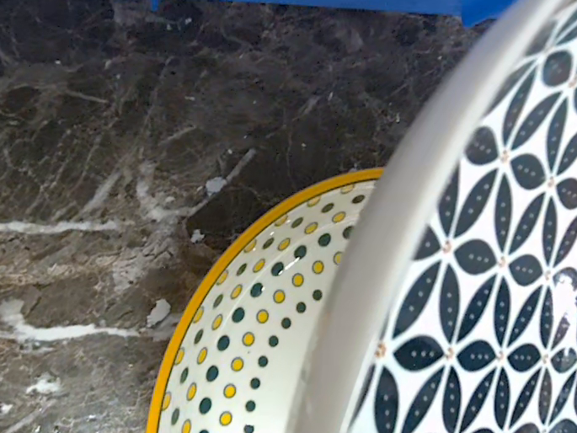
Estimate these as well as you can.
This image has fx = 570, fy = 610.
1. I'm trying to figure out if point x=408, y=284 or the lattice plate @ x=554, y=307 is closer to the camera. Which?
point x=408, y=284
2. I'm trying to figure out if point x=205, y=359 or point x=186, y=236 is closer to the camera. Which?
point x=205, y=359
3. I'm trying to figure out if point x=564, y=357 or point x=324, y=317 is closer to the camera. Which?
point x=324, y=317
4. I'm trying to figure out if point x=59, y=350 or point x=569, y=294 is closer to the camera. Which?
point x=569, y=294
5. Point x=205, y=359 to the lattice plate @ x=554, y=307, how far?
115 millimetres
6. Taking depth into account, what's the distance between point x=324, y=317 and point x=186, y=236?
193 millimetres
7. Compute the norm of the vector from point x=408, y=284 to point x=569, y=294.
82 millimetres
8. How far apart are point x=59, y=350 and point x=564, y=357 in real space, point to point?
195 millimetres
